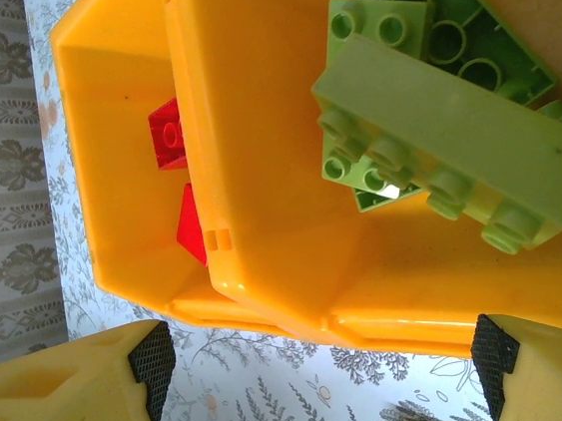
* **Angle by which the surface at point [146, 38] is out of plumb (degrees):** 2°
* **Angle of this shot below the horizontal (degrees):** 44°
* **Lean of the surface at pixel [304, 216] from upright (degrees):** 1°
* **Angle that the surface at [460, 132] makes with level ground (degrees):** 31°
